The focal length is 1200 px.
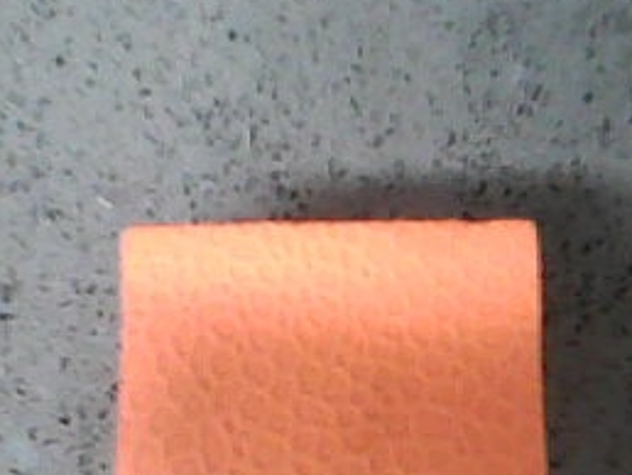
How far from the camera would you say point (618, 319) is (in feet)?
0.75

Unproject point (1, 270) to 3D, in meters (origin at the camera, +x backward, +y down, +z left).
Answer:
(-0.235, 0.006, 0.061)

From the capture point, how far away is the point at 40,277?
0.771ft

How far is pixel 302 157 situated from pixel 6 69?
0.207ft

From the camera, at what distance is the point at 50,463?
0.23 meters

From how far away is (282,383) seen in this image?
0.556ft

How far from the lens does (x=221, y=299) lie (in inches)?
6.76

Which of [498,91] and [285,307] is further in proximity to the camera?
[498,91]

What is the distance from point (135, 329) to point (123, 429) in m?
0.01

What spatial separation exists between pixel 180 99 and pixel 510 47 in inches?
2.63

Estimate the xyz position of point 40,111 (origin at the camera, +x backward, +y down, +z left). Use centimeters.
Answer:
(-24.0, -2.5, 5.5)

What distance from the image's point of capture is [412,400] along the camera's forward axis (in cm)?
16.9

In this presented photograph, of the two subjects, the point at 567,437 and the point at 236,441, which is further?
the point at 567,437

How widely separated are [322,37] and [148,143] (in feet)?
0.13

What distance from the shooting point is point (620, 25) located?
239mm

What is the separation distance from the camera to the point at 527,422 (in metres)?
0.17

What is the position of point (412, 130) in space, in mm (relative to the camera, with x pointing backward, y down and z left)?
(-237, -21, -19)

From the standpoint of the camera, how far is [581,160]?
0.770ft

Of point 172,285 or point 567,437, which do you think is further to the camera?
point 567,437

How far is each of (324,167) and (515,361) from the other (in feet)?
0.26

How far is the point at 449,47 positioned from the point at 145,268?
0.308 ft
